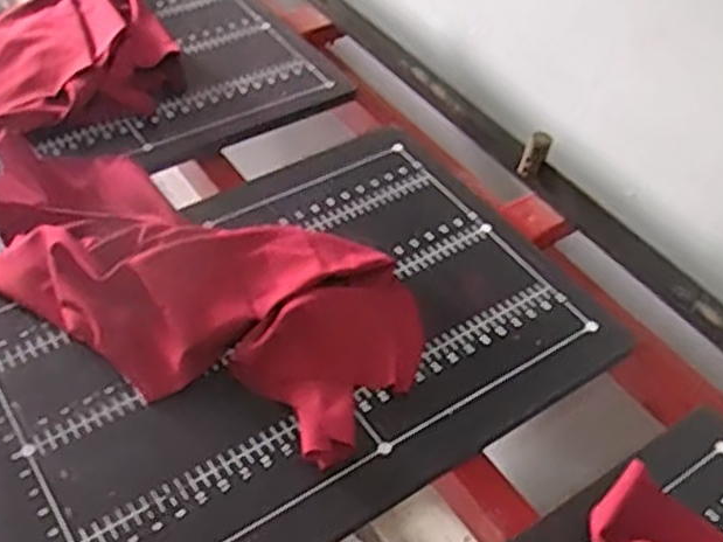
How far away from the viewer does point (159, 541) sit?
0.65 meters

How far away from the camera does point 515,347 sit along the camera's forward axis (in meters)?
0.80

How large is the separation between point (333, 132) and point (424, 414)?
46.0cm

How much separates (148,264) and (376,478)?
286mm

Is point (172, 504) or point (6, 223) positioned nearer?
point (172, 504)

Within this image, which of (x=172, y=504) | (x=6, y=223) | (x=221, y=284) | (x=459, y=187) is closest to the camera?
(x=172, y=504)

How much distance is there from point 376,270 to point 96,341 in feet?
0.90

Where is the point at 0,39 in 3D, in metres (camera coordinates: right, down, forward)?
(-0.470, -0.302, 1.080)

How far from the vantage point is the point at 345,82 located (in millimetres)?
1103

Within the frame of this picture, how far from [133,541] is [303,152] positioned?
557mm

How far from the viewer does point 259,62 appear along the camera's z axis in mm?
1114

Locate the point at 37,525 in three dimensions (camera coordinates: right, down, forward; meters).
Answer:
(-0.254, 0.199, 0.650)

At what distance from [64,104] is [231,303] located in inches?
15.89

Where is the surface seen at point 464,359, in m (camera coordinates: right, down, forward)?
(0.097, 0.083, 0.785)

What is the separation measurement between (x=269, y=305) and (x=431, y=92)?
1.424 ft

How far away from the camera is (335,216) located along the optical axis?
908mm

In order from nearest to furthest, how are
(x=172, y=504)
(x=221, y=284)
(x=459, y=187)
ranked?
(x=172, y=504), (x=221, y=284), (x=459, y=187)

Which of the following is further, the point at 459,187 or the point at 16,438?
the point at 459,187

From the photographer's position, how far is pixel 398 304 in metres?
0.81

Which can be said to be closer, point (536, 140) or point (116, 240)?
point (116, 240)

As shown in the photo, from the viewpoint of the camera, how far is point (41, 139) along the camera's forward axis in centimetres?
97.1

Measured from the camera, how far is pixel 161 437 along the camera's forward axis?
0.71 m

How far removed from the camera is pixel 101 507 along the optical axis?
66.4cm
